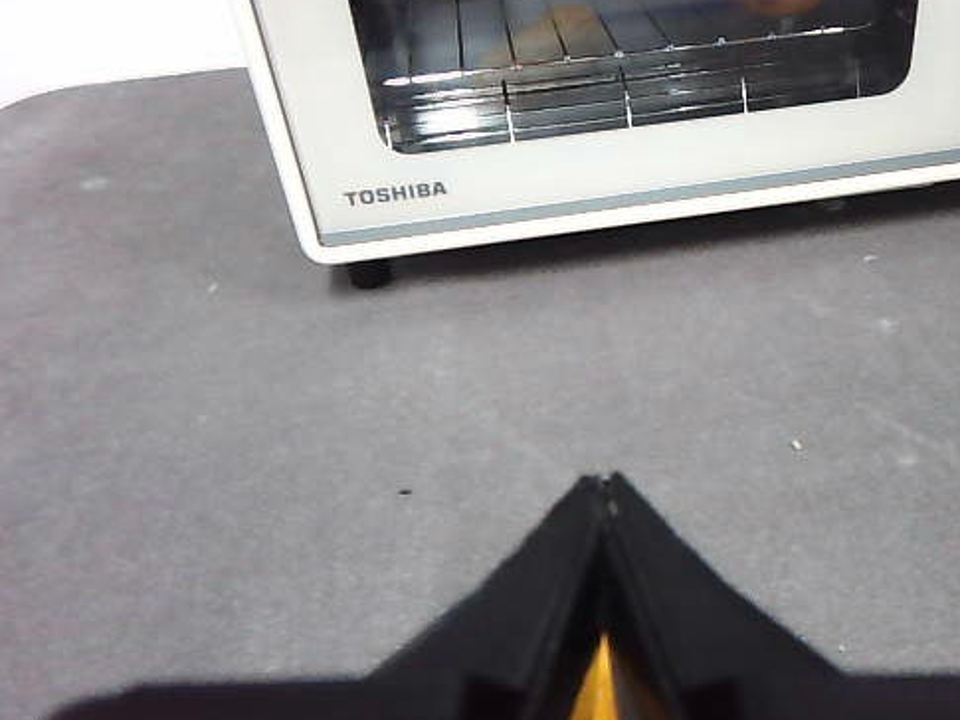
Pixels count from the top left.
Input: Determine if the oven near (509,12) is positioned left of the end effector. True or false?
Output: true
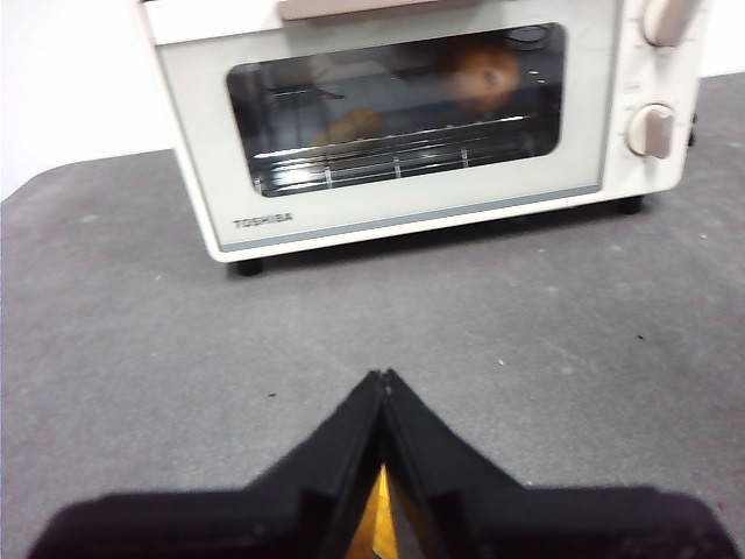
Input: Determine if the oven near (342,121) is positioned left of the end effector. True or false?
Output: true
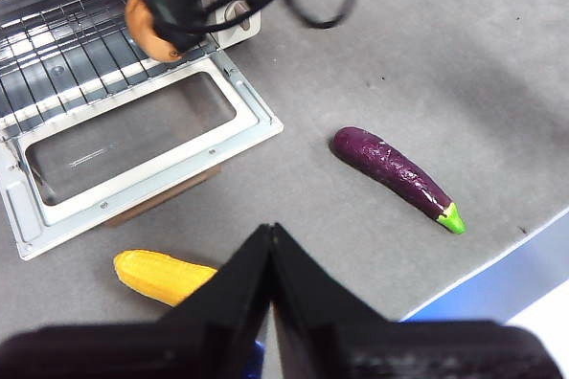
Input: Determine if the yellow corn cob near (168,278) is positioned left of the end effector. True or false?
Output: true
